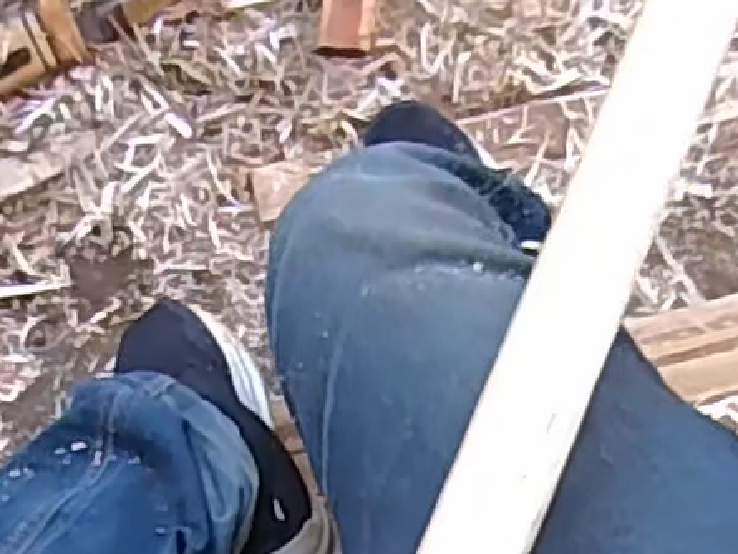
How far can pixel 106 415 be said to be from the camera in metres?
0.586

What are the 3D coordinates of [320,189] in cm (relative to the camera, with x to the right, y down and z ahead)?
(-2.4, -3.9, 51.2)

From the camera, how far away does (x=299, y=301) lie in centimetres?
48.6

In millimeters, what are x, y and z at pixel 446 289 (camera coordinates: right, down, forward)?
(30, 6, 463)

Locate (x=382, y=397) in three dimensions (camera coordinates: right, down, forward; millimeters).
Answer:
(4, 49, 450)

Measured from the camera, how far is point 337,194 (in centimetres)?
50.4

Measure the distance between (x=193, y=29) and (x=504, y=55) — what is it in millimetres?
286

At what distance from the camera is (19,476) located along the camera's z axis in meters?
0.600

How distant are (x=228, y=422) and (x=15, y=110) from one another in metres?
0.503

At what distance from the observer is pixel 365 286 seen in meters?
0.469

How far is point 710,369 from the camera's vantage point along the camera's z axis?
2.605 feet

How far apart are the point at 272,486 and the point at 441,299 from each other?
0.198 metres

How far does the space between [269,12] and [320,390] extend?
2.041 ft

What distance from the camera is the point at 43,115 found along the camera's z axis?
3.277 ft

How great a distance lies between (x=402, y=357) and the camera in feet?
1.485

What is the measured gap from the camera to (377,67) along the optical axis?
1.039m
